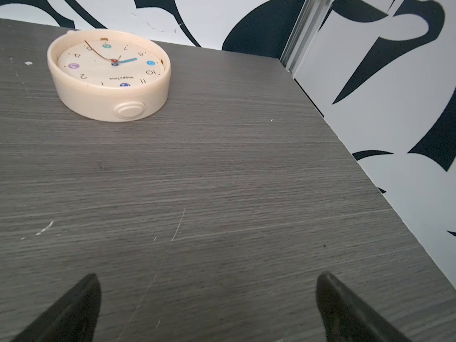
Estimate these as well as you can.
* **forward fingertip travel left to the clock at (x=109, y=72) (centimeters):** 18.6
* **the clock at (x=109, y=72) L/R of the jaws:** left
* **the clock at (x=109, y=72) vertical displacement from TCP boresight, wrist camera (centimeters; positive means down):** -5.3
